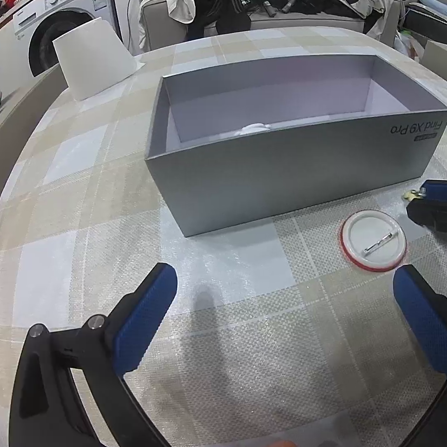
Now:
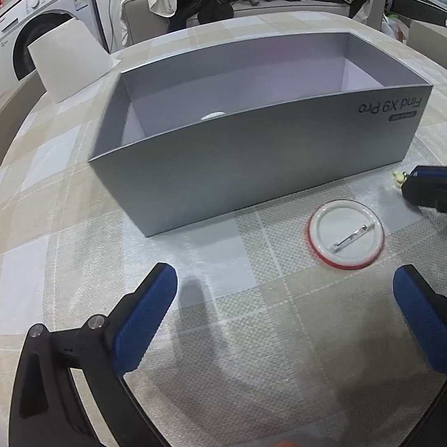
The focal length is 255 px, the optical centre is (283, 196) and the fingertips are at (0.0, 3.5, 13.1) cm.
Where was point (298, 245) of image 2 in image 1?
[332, 249]
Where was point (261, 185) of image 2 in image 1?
[297, 194]
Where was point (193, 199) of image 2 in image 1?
[237, 203]
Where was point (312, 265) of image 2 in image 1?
[344, 267]
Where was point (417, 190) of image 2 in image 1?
[421, 210]
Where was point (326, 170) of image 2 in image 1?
[355, 183]
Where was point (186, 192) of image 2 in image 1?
[231, 197]
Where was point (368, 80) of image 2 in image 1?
[393, 102]
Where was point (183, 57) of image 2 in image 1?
[219, 68]
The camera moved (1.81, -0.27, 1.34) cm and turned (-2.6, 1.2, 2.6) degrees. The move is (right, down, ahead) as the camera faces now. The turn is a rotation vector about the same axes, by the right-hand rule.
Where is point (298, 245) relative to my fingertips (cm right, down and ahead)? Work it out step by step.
In image 1: (332, 249)
Lens distortion: small
Corrected for the turn = (332, 249) rotated by (2.6, -1.2, -2.6) degrees = (328, 235)
Disparity in x = 328 - 298 = 30 px
Pixels from centre = 328 - 283 = 45 px
Depth = (focal length * move right - pixels from centre * move ahead) / disparity = (255 * 1.81 - 45 * 1.34) / 30 = (461.55 - 60.3) / 30 = 401.25 / 30 = 13.4 cm
Right of the camera = (x - centre x) * depth / focal length = (298 - 283) * 13.4 / 255 = 0.8 cm
Down from the camera = (y - centre y) * depth / focal length = (245 - 196) * 13.4 / 255 = 2.6 cm
Offset = (right, down, depth) - fingertips = (0.8, 2.6, 13.4) - (0.0, 3.5, 13.1) = (0.8, -0.9, 0.3) cm
Would the fingertips close on that exact spot? maybe
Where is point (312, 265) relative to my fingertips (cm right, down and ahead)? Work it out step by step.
In image 1: (344, 267)
Lens distortion: small
Corrected for the turn = (344, 267) rotated by (2.6, -1.2, -2.6) degrees = (341, 252)
Disparity in x = 341 - 312 = 29 px
Pixels from centre = 341 - 283 = 58 px
Depth = (focal length * move right - pixels from centre * move ahead) / disparity = (255 * 1.81 - 58 * 1.34) / 29 = (461.55 - 77.72) / 29 = 383.83 / 29 = 13.2 cm
Right of the camera = (x - centre x) * depth / focal length = (312 - 283) * 13.2 / 255 = 1.5 cm
Down from the camera = (y - centre y) * depth / focal length = (265 - 196) * 13.2 / 255 = 3.6 cm
Offset = (right, down, depth) - fingertips = (1.5, 3.6, 13.2) - (0.0, 3.5, 13.1) = (1.5, 0.1, 0.1) cm
Would the fingertips close on that exact spot? yes
